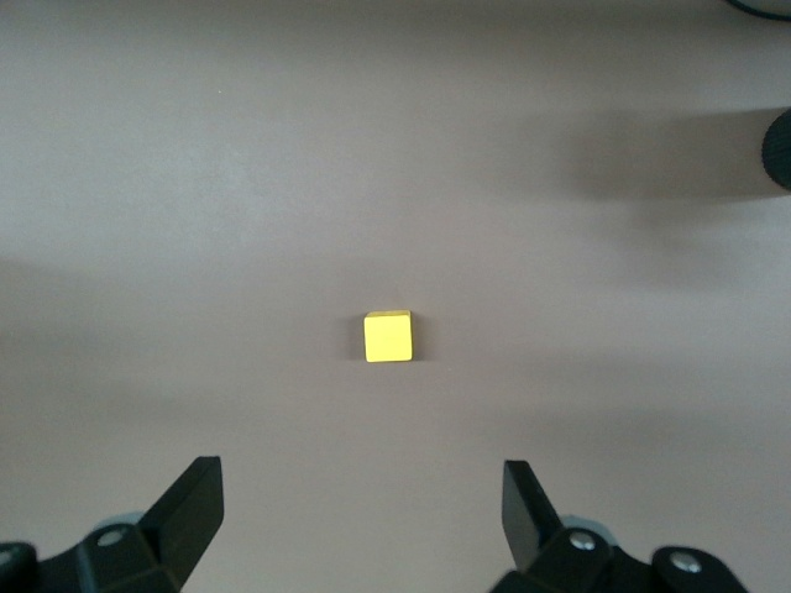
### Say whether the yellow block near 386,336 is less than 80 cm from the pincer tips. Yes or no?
yes

